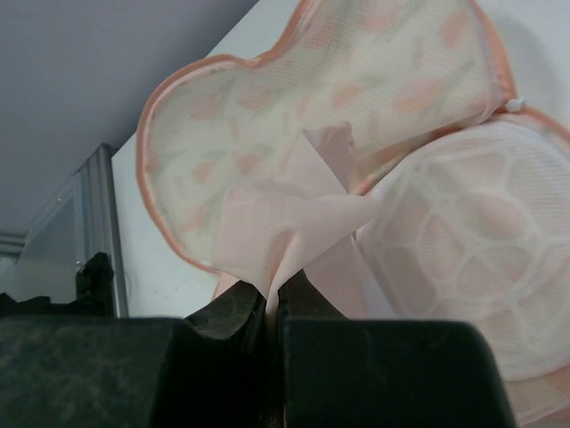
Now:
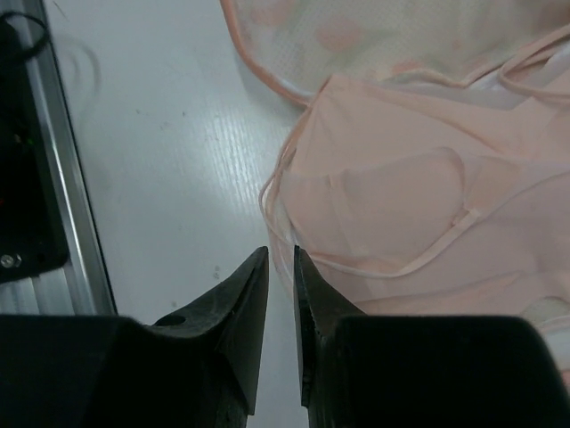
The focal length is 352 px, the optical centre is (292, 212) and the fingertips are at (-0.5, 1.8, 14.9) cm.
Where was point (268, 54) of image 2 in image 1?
[194, 247]
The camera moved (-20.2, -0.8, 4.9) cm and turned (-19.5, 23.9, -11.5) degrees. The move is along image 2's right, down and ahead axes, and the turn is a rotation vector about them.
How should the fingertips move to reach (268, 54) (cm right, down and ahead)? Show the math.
In image 1: (194, 247)
Lens distortion: small
With the camera's turn undone = (194, 247) rotated by (19.5, -23.9, 11.5) degrees = (0, 72)
Parallax in x = 0 - 268 = -268 px
Pixels from centre = 0 - 292 = -292 px
Depth = (focal length * move right - pixels from centre * move ahead) / parallax = (352 * (-20.2) - (-292) * 4.9) / (-268) = (-7110.4 - (-1430.8)) / (-268) = -5679.6 / (-268) = 21.2 cm
Right of the camera = (x - centre x) * depth / focal length = (268 - 292) * 21.2 / 352 = -1.4 cm
Down from the camera = (y - centre y) * depth / focal length = (54 - 212) * 21.2 / 352 = -9.5 cm
Offset = (right, down, depth) - fingertips = (-1.4, -9.5, 21.2) - (-0.5, 1.8, 14.9) = (-0.9, -11.3, 6.3) cm
If I closed now, would that point be between the fingertips? no
